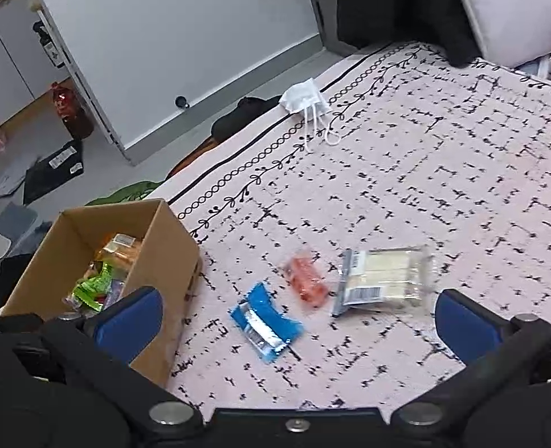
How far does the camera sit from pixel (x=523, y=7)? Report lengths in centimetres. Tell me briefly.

The depth of pixel (x=523, y=7) is 44.0 centimetres.

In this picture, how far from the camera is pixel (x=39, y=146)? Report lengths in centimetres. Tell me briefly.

Pixel (x=39, y=146) lies at roughly 184.8 centimetres from the camera.

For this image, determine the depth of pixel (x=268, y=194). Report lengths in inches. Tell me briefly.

Seen from the camera, pixel (x=268, y=194) lies at a depth of 19.2 inches.

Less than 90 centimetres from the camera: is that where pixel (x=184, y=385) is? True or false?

True

